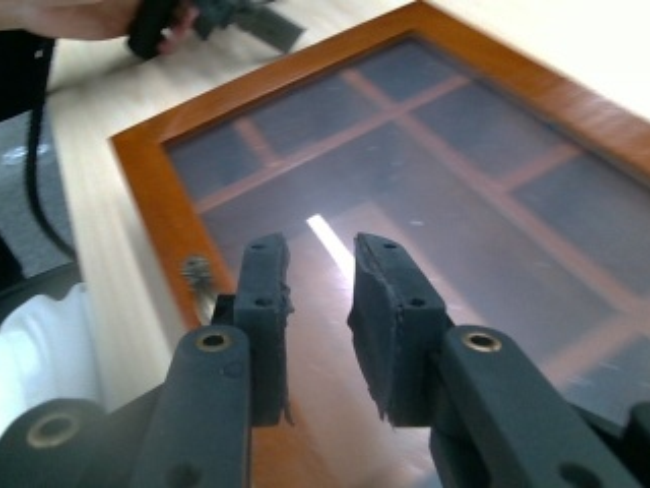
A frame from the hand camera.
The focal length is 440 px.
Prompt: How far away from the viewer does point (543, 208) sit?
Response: 183 millimetres

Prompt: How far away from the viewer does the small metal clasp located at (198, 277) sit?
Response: 166 millimetres

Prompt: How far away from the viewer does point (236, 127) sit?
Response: 224 millimetres

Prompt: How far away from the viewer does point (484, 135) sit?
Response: 209 millimetres

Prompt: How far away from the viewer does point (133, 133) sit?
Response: 222 millimetres

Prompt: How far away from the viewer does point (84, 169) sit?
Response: 301 millimetres

